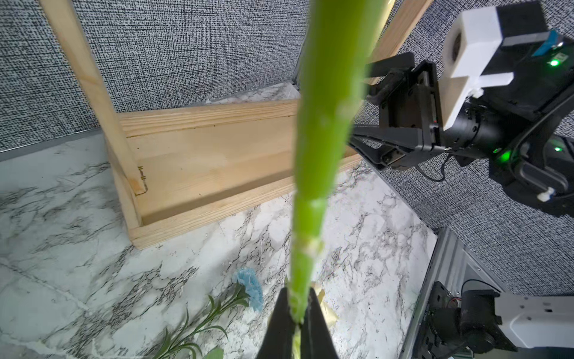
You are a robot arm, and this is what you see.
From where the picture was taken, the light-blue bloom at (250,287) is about 30.8 centimetres away.
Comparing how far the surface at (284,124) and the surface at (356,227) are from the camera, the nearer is the surface at (356,227).
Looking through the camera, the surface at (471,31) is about 12.9 centimetres away.
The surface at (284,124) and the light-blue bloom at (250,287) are 42.1 centimetres apart.
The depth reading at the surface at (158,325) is 29.2 centimetres.
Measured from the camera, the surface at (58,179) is 33.9 centimetres away.
